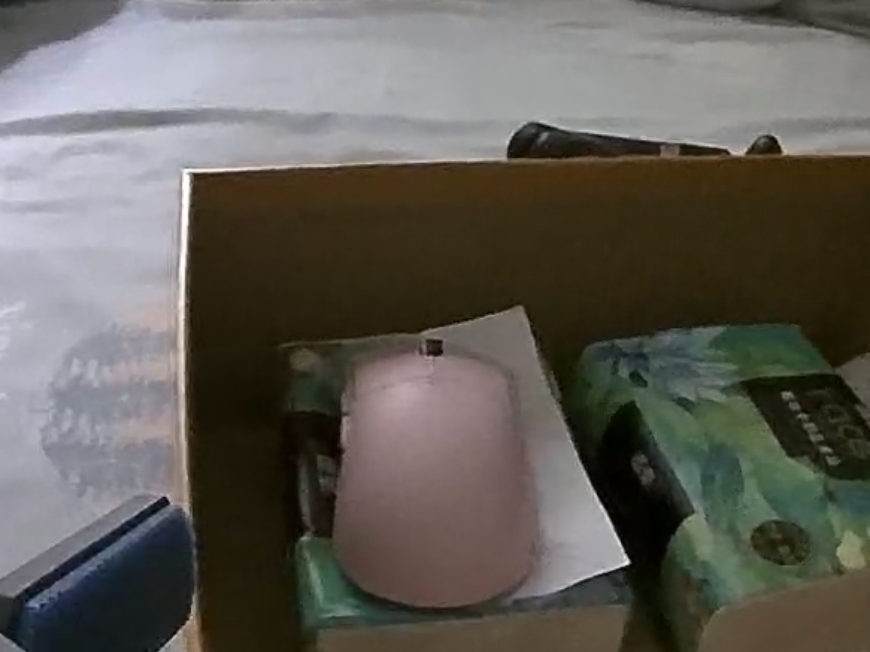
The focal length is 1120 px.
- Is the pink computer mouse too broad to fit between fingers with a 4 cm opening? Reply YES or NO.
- YES
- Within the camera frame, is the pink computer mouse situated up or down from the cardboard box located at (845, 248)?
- down
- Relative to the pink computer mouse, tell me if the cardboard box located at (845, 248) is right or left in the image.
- right
